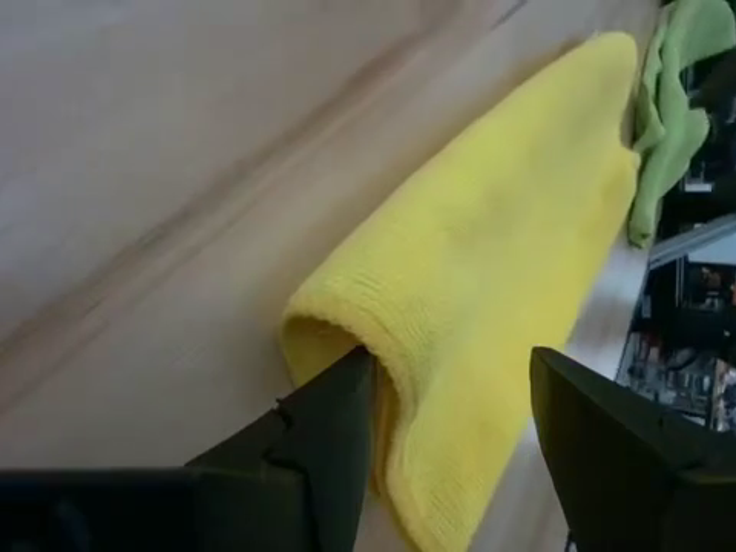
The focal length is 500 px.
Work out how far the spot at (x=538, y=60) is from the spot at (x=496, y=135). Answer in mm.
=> 76 mm
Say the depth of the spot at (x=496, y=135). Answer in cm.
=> 15.7 cm
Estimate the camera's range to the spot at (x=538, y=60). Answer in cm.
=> 20.7 cm
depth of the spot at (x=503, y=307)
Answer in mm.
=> 169 mm
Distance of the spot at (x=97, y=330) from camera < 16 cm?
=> Yes
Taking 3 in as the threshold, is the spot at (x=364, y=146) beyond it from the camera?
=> Yes
